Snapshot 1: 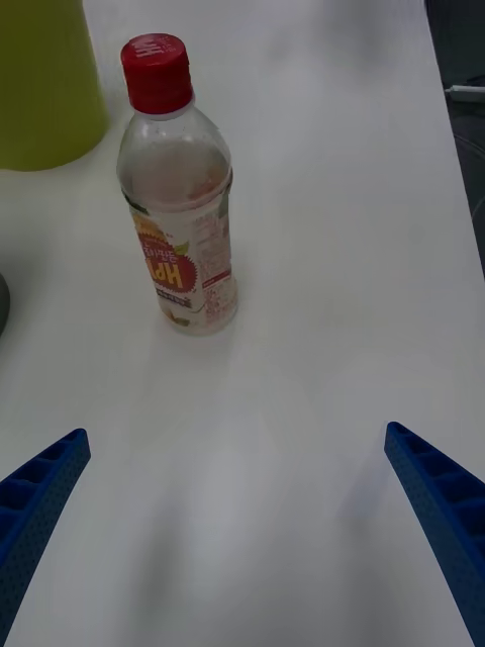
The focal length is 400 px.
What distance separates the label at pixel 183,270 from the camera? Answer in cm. 26.5 cm
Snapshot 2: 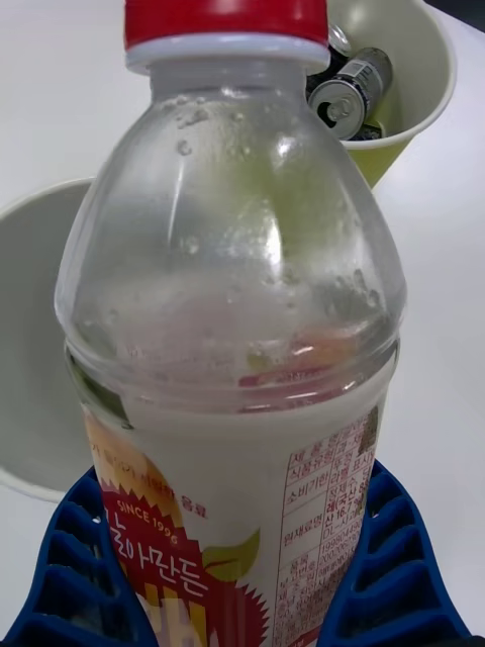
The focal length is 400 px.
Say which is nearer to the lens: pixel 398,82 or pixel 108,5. Pixel 398,82
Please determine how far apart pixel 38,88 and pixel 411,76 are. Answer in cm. 47.6 cm
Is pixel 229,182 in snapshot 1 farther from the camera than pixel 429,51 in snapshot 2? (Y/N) N
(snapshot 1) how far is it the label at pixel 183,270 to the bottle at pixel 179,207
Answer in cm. 5.2 cm
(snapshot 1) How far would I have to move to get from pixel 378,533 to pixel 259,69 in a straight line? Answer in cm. 59.3 cm
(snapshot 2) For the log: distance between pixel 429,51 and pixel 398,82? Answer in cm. 3.9 cm
